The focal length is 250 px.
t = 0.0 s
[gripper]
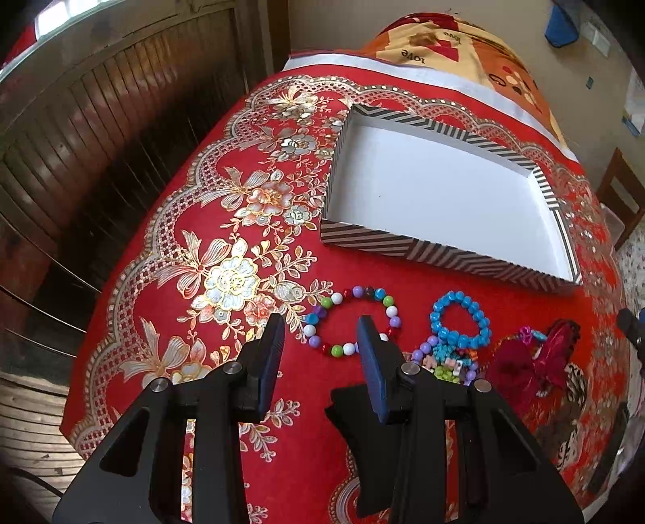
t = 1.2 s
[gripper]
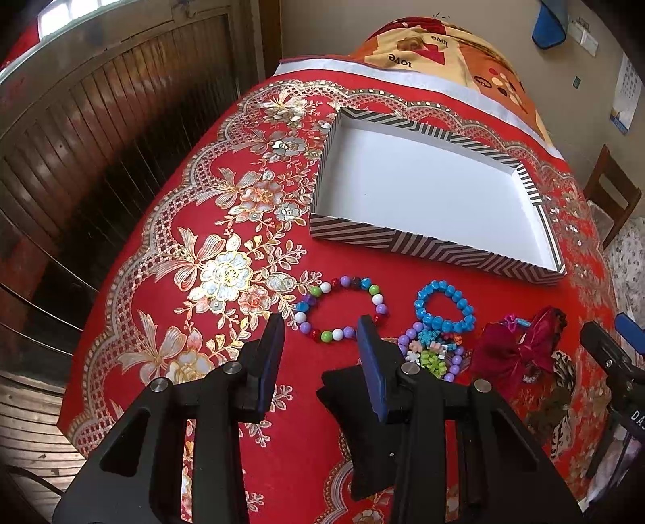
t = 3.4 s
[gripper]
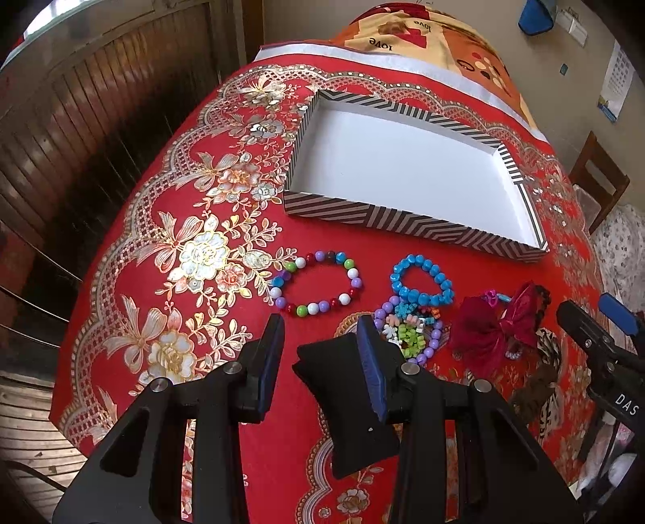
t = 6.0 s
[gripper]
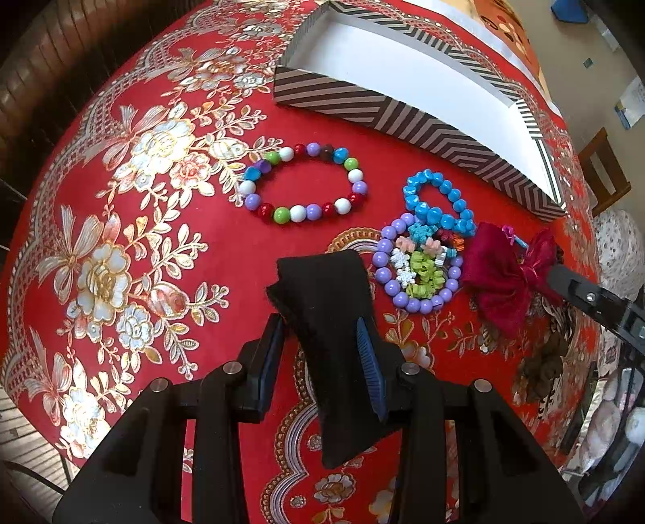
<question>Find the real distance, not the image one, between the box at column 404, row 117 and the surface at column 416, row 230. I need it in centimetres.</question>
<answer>About 9 cm.</answer>
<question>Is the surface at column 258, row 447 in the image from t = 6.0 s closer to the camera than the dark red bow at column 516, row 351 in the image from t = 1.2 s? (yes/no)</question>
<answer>Yes.</answer>
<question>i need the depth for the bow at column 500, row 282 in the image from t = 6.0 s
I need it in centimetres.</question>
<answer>About 14 cm.</answer>
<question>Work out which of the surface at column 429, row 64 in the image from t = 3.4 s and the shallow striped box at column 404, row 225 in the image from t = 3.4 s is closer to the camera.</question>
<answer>The shallow striped box at column 404, row 225 in the image from t = 3.4 s.</answer>
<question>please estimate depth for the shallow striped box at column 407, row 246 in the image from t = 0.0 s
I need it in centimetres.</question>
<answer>About 20 cm.</answer>
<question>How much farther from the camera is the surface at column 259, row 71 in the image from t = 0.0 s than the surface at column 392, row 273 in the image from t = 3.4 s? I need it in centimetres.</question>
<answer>34 cm.</answer>
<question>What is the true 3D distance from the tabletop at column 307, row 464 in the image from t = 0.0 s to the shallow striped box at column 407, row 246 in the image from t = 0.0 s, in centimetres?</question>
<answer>About 20 cm.</answer>
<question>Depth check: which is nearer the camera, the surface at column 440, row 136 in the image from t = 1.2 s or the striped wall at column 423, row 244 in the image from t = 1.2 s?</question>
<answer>The striped wall at column 423, row 244 in the image from t = 1.2 s.</answer>
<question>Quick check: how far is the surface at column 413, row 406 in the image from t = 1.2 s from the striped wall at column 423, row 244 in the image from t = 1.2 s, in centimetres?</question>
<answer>About 18 cm.</answer>
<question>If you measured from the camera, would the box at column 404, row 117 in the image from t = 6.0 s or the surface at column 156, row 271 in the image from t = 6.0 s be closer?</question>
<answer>The surface at column 156, row 271 in the image from t = 6.0 s.</answer>
